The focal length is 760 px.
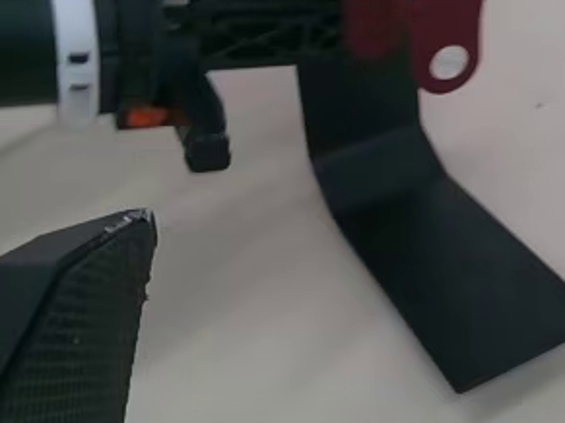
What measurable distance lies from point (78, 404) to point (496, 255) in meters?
0.23

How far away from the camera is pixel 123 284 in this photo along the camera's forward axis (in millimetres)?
94

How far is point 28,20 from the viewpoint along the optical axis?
0.22 m

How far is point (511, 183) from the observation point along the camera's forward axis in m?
0.31

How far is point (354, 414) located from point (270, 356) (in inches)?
1.43

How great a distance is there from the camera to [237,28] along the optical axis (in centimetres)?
23.7

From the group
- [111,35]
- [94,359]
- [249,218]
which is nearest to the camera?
[94,359]

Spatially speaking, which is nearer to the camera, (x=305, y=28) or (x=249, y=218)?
(x=305, y=28)

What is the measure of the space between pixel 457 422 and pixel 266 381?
0.208 ft

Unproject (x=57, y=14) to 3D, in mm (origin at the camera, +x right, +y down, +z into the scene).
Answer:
(-62, -54, 214)

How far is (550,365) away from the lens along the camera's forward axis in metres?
0.25

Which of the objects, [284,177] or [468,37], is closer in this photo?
[468,37]

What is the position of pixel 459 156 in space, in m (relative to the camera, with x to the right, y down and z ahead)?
(0.077, -0.024, 0.330)

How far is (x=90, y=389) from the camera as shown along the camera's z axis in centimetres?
8.1

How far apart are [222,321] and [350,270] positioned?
0.168 ft

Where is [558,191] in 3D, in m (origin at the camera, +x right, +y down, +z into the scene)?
(0.113, -0.008, 0.308)

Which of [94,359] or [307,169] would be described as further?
[307,169]

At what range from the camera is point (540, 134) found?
33.3 centimetres

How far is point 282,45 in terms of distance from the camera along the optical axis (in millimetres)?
247

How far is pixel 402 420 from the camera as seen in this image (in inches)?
9.66

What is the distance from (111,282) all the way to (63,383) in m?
0.02

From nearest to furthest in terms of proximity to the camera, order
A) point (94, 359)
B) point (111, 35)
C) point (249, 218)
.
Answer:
point (94, 359) < point (111, 35) < point (249, 218)
